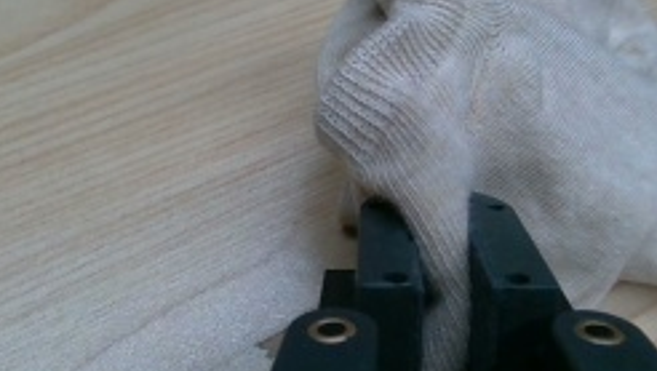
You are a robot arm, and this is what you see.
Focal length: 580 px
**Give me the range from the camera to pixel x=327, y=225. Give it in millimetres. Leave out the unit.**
128

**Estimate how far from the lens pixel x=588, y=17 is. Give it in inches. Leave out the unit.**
5.3

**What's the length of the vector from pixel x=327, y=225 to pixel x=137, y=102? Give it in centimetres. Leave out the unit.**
5.6

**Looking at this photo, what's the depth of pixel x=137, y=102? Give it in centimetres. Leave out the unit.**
14.3

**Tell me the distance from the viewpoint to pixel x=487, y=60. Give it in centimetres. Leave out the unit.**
8.9

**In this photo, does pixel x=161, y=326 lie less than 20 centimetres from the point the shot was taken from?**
Yes

